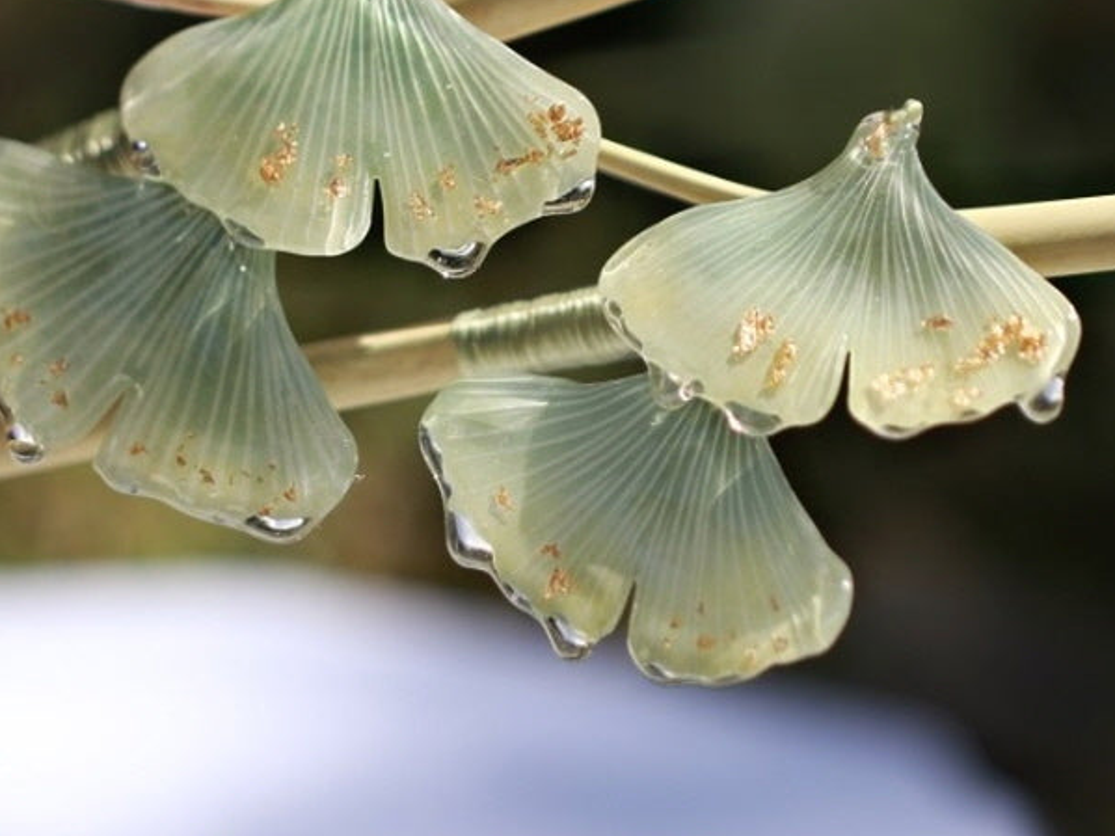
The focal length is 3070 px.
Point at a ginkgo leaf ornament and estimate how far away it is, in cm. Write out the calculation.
Location: (842, 302)
Endpoints: (600, 283), (1076, 317)
Apparent span = √((1076 - 600)² + (317 - 283)²) = 477 px
True span ≈ 2.9 cm
Distance = focal length × true span / apparent span = 3070 × 2.9 / 477 = 18.7 cm
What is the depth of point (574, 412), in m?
0.202
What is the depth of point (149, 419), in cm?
19.8
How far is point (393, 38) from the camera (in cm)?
18.7
